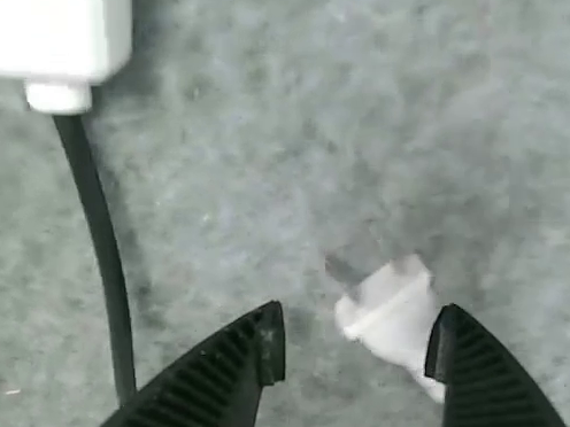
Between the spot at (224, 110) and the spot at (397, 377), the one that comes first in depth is the spot at (224, 110).
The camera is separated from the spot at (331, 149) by 5.0 in.
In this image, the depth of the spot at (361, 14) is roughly 4.5 in.
